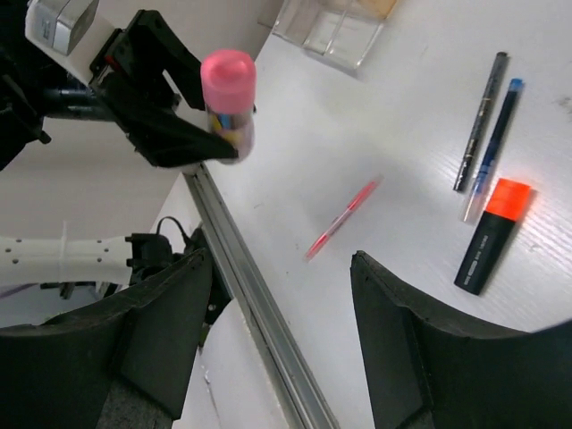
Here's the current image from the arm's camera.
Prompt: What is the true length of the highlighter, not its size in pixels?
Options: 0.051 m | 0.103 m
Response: 0.103 m

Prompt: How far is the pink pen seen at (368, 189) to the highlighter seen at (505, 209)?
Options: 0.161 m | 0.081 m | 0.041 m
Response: 0.161 m

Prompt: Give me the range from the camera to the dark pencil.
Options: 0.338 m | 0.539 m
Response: 0.338 m

